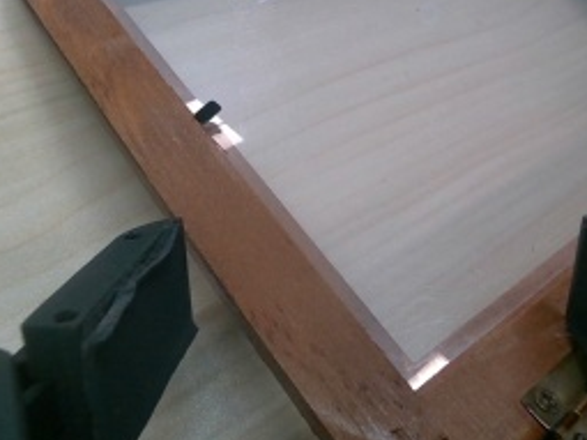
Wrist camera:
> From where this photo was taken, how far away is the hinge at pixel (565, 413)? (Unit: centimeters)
7.8 cm from the camera.
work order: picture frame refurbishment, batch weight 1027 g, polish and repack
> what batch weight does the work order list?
the work order lists a batch weight of 1027 g.
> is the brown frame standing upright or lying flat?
lying flat
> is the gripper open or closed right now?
open
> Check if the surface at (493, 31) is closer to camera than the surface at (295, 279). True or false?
False
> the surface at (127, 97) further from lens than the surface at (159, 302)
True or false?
True
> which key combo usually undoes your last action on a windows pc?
ctrl+z
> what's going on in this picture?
a brown wooden frame with a clear pane is on a pale wood-grain surface, with dark gripper fingers at the edges of the view.
